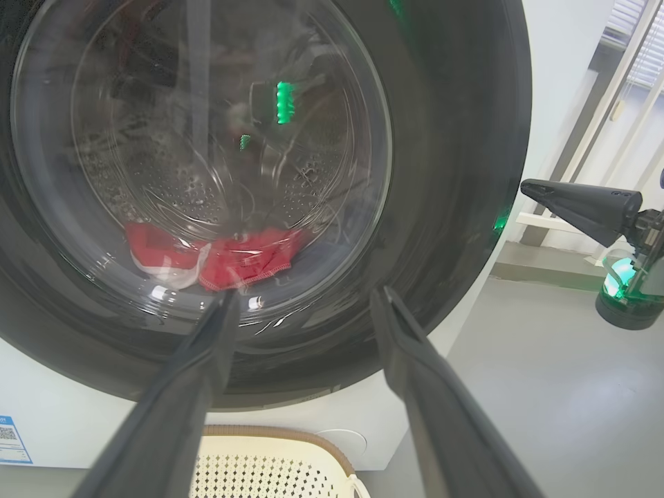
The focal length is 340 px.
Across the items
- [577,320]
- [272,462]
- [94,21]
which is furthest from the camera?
[577,320]

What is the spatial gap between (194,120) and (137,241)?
14.0 centimetres

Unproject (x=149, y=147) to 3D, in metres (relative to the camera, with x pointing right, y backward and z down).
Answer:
(-0.176, -0.309, -0.098)

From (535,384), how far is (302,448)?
663mm

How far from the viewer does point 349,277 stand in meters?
0.328

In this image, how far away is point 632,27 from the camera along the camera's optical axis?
3.658 feet

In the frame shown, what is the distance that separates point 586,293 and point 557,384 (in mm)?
664

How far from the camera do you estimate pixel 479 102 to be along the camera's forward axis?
9.30 inches

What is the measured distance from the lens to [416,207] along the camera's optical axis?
281mm

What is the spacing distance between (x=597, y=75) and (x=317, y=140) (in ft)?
4.549

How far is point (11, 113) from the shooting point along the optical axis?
0.218 m

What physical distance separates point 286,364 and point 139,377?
141mm

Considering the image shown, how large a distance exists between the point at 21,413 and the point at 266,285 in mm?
325

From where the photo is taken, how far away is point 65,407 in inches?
14.04

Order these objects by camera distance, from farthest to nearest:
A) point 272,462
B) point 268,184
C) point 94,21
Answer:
1. point 272,462
2. point 268,184
3. point 94,21

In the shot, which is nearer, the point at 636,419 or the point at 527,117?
the point at 527,117

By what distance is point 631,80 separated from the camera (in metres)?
1.192

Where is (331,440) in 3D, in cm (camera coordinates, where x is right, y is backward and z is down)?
(0.0, -46.3, 26.1)

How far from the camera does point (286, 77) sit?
274mm

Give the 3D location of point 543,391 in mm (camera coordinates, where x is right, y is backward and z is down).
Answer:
(494, -815, 333)

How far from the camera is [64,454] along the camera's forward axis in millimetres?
396

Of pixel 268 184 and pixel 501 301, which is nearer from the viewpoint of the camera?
pixel 268 184

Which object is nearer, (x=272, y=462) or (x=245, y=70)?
(x=245, y=70)
